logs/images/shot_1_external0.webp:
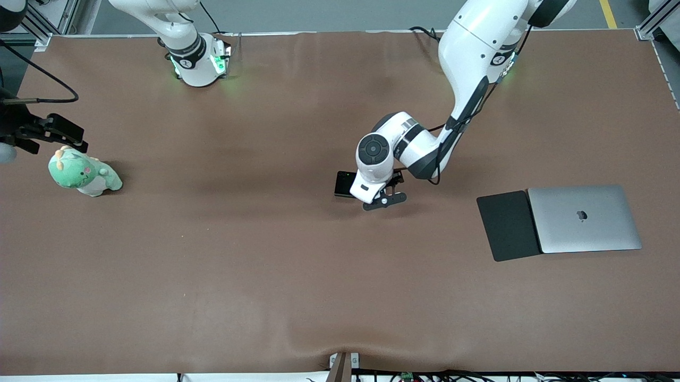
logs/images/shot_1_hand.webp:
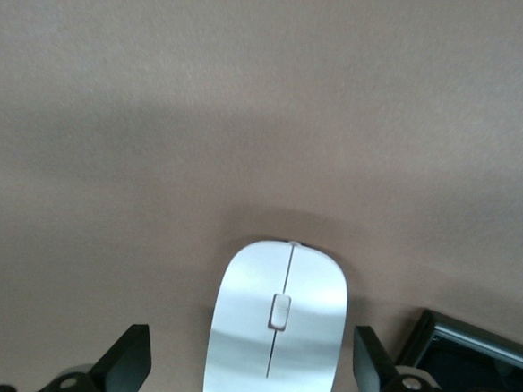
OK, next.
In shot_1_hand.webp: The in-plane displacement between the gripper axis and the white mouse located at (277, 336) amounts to 0.012 meters to the right and 0.015 meters up.
